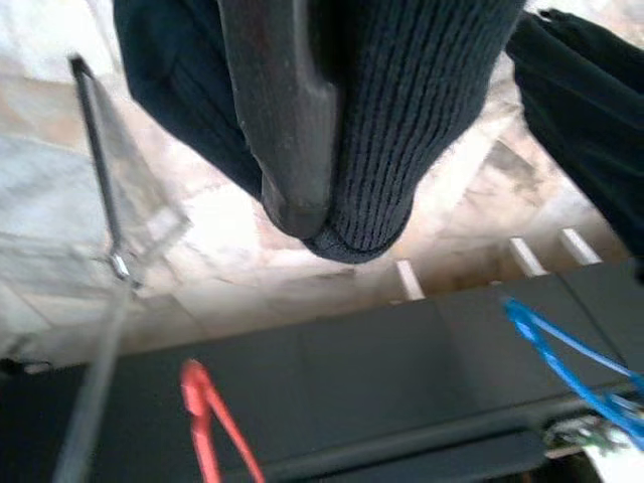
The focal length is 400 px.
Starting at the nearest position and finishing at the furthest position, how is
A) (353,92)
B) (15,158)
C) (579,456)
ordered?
(353,92) → (15,158) → (579,456)

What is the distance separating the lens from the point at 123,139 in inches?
31.58

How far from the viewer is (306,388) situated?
2.988ft

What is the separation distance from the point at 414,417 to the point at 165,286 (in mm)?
754

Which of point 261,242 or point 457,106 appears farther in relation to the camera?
point 261,242

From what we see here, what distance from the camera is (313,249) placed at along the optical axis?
9.4 cm

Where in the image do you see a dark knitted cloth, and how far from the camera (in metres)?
[403, 112], 0.060 metres

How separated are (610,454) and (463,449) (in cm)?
57.1

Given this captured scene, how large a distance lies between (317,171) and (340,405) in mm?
899

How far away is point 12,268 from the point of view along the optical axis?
98.6 cm

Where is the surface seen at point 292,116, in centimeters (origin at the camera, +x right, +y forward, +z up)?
(-0.5, 6.1, 1.9)

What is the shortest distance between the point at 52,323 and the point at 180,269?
17.36 inches

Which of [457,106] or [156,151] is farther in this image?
[156,151]

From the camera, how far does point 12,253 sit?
37.56 inches

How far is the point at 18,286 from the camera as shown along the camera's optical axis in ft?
3.382

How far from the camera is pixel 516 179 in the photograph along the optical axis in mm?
1112

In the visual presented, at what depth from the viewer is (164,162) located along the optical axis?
2.814ft

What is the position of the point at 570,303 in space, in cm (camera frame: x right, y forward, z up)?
(63.8, 102.4, -15.3)
